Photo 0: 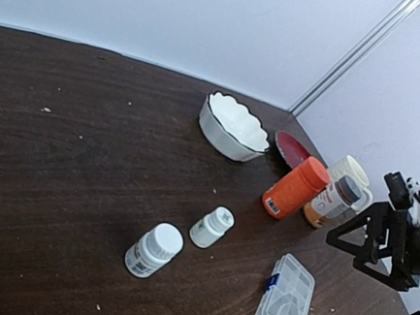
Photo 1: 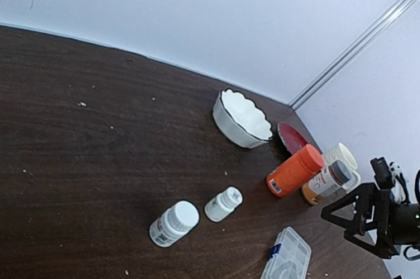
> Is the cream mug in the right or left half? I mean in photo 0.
right
